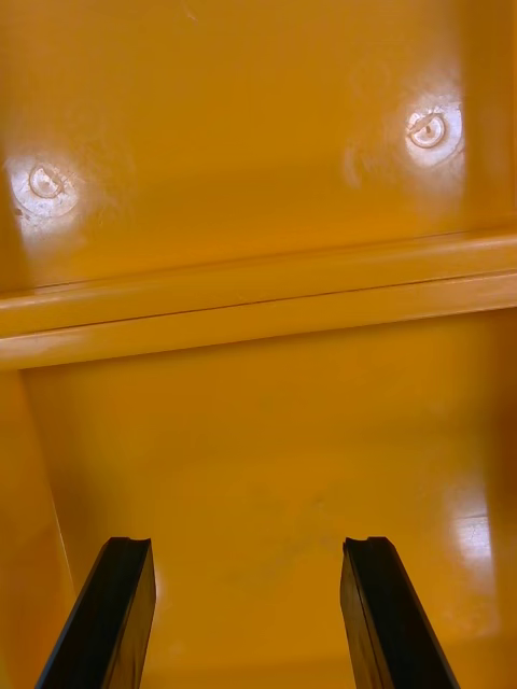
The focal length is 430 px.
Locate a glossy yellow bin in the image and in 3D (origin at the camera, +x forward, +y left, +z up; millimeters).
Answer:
(260, 160), at (229, -6, 99)

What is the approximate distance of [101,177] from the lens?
0.756 feet

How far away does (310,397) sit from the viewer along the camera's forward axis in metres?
0.251

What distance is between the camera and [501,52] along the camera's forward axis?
0.726 ft

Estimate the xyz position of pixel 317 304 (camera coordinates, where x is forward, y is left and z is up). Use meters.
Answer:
(0.179, -0.028, 0.017)

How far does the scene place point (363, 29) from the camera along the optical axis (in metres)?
0.219

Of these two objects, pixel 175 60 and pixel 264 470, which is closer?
pixel 175 60

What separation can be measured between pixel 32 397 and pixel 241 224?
0.158m

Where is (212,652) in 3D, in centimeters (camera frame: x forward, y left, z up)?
(28.0, 2.4, -20.6)

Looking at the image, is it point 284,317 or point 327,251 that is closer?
point 284,317

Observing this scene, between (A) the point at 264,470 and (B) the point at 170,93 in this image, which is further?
(A) the point at 264,470

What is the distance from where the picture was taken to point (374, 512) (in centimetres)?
26.4

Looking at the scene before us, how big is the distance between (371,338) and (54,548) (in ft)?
0.750

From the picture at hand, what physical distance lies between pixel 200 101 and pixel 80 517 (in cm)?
25.3

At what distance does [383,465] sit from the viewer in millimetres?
259

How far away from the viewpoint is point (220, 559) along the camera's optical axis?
269 millimetres

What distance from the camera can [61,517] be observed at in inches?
10.35

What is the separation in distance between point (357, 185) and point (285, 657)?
0.302 m
